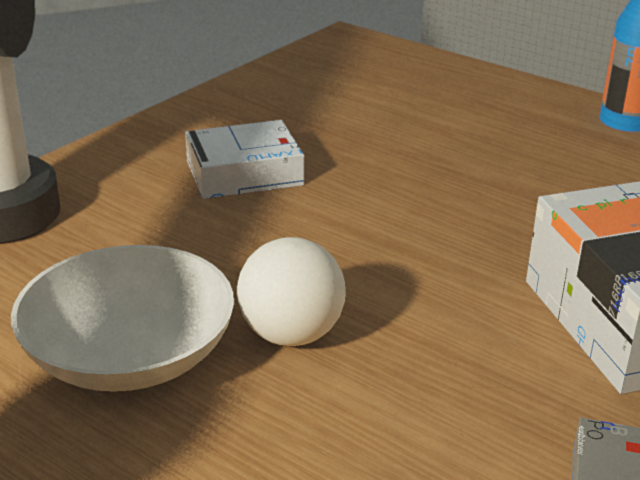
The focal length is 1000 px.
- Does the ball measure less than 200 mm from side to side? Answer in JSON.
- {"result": true}
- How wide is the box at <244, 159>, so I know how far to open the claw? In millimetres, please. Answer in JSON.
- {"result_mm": 90}
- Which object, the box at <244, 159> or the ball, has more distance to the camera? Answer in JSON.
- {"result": "box"}
